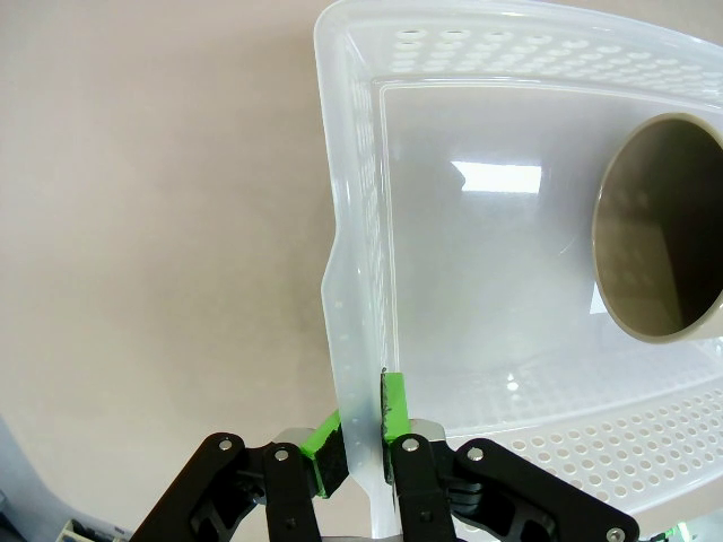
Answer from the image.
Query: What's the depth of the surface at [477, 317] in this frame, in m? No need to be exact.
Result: 0.20 metres.
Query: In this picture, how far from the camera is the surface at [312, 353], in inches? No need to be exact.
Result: 9 inches.
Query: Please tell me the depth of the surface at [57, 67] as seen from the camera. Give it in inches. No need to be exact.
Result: 6 inches.
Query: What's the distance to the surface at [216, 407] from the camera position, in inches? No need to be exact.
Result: 9 inches.
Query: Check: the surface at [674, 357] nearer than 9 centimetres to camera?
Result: No.
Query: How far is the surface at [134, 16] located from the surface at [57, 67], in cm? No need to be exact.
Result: 6 centimetres.
